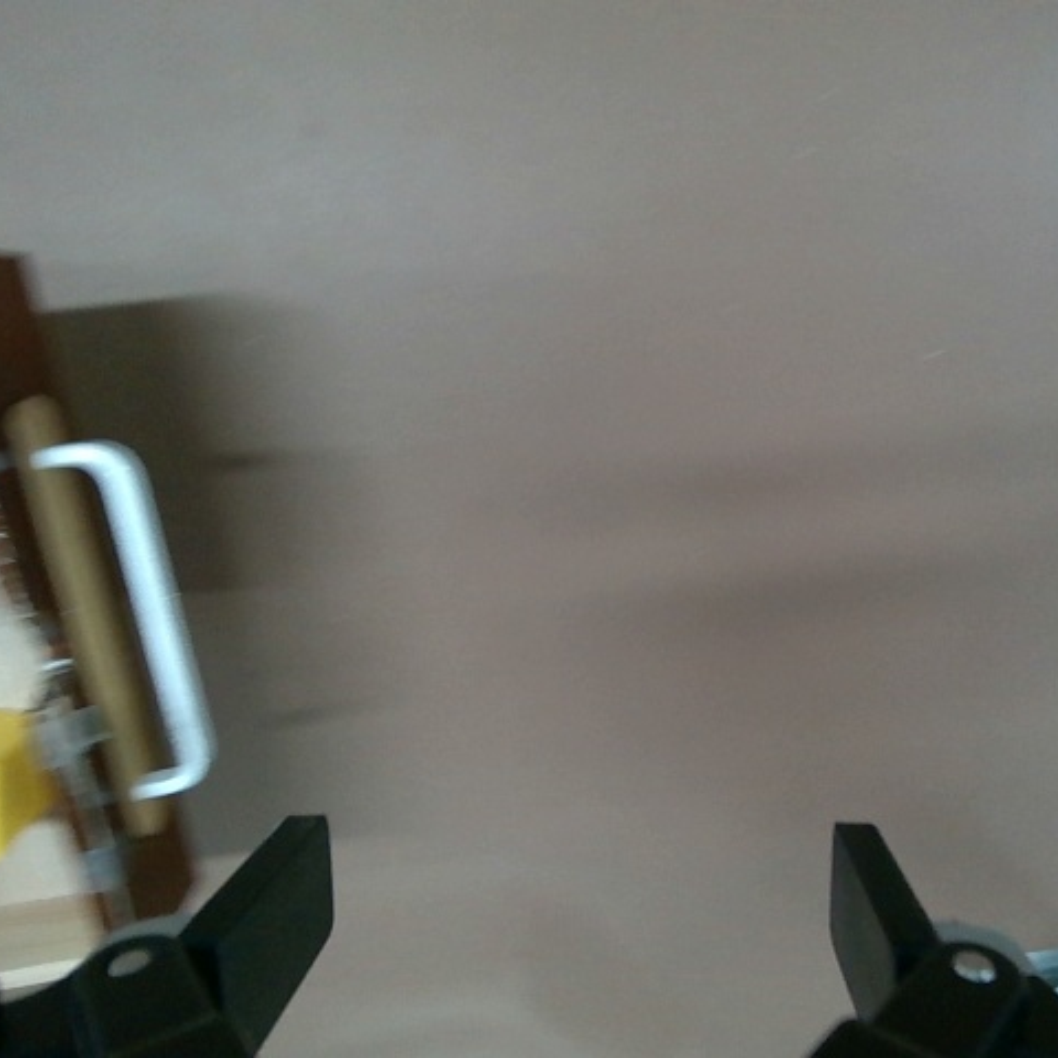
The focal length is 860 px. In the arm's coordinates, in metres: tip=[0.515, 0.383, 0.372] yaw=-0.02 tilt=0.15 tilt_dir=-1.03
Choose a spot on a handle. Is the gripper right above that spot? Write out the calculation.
Handle: at (115, 468)
Spot straight below the gripper: (573, 482)
Gap right in the picture ~ -0.193 m
Gap up in the picture ~ 0.041 m
Picture right, in the arm's axes = (cos(yaw), sin(yaw)) = (cos(-0.02), sin(-0.02)) = (1.000, -0.020)
Picture up, in the arm's axes = (-sin(yaw), cos(yaw)) = (0.020, 1.000)
Move = gap right * picture right + gap up * picture up = -0.193 * (1.000, -0.020) + 0.041 * (0.020, 1.000) = (-0.192, 0.045) m
New position = tip + move = (0.515, 0.383) + (-0.192, 0.045) = (0.323, 0.428) m
Length of the move = sqrt((-0.192)**2 + 0.045**2) = 0.197 m
Lined up (within 0.02 m)? 0.197 >= 0.02, so no
